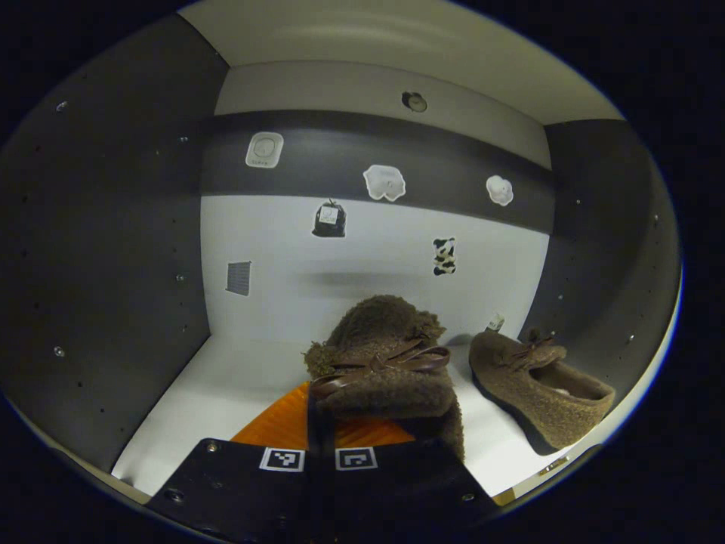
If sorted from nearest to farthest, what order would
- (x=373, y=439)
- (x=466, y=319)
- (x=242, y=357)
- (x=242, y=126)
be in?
(x=373, y=439), (x=242, y=126), (x=242, y=357), (x=466, y=319)

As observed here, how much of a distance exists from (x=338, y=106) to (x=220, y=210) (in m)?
0.195

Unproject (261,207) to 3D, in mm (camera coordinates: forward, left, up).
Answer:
(241, 109, 82)

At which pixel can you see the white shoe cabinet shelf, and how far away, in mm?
[232, 378], 208 mm

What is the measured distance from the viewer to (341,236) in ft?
0.877

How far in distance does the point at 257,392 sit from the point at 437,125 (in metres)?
0.400

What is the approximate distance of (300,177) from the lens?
0.239 m

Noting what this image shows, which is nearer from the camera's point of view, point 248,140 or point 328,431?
point 328,431

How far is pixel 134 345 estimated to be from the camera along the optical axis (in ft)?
0.384

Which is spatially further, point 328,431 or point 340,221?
point 340,221

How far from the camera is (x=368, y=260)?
0.282 metres

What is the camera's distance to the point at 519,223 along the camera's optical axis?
298 millimetres

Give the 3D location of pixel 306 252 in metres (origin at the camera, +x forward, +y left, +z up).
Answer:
(0.267, 0.063, 0.025)

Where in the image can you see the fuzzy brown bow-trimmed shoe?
(384, 363)

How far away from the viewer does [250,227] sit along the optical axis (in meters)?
0.247

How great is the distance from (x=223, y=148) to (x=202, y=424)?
326mm

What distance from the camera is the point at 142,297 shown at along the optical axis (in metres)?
0.133

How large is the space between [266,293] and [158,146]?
0.736ft

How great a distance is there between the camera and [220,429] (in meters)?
0.140
